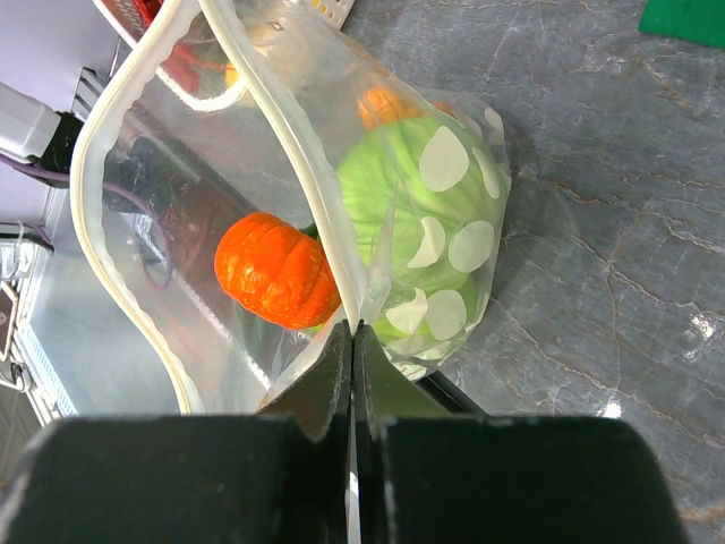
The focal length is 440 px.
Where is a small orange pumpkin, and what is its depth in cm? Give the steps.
Pixel: (270, 266)
Edge pixels: (256, 313), (301, 233)
Apparent size = √((301 - 256)² + (313 - 233)²) = 92 px
Physical size ≈ 5.2 cm
Distance from the camera = focal length × physical size / apparent size = 440 × 5.2 / 92 = 24.9 cm
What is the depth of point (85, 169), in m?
0.19
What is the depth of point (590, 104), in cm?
29.3
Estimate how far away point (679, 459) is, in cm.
26.9
